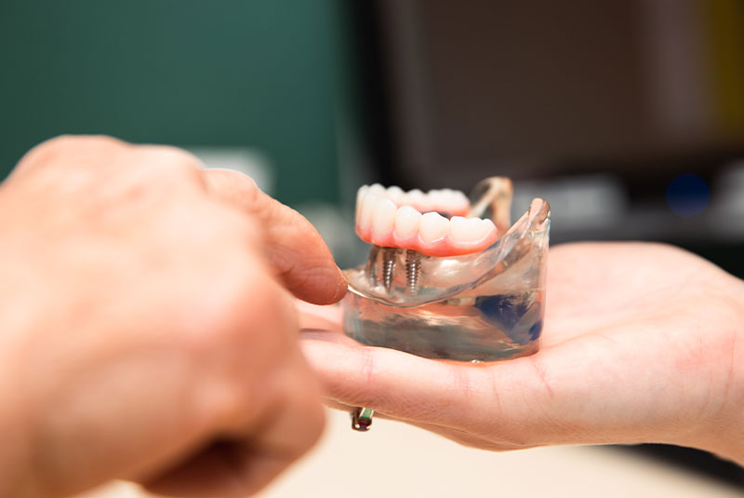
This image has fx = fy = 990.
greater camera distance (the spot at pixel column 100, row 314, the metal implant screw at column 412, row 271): the metal implant screw at column 412, row 271
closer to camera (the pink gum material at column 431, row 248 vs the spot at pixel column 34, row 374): the spot at pixel column 34, row 374
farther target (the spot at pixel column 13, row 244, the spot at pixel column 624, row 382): the spot at pixel column 624, row 382
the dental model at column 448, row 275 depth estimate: 29 centimeters
